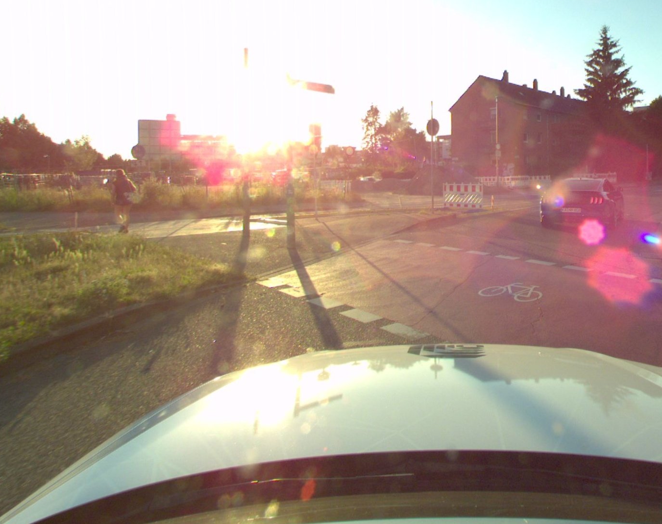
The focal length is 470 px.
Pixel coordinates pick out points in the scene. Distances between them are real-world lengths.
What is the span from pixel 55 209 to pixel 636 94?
52.8m

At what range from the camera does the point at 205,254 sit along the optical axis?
974cm

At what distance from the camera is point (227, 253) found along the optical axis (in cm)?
974

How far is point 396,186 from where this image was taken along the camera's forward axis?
4662 centimetres

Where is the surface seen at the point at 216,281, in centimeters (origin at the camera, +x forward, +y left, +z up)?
(704, 146, -21)

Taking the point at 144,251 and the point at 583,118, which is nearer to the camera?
the point at 144,251

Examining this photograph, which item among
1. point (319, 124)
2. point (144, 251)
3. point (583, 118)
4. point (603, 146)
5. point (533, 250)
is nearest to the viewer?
point (533, 250)

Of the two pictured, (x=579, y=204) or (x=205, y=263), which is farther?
(x=579, y=204)

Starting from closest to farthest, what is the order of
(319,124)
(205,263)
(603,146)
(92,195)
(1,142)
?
(205,263) → (319,124) → (92,195) → (603,146) → (1,142)

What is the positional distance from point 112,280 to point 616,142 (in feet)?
179

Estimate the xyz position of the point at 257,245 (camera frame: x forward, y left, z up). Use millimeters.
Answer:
(10708, 1459, 400)

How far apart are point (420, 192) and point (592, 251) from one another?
28.3 m

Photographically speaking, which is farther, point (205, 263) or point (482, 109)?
point (482, 109)

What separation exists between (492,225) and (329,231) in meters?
4.57

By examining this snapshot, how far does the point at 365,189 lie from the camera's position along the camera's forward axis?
4742cm

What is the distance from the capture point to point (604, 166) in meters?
49.2

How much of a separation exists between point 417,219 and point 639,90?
1957 inches

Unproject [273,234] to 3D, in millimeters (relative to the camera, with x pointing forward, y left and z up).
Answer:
(12466, 1338, 721)

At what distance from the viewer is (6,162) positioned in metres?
91.4

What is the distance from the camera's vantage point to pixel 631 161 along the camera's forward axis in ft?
154

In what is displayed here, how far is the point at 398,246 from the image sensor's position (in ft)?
32.1

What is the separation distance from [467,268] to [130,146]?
18249 mm

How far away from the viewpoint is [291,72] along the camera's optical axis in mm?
9614
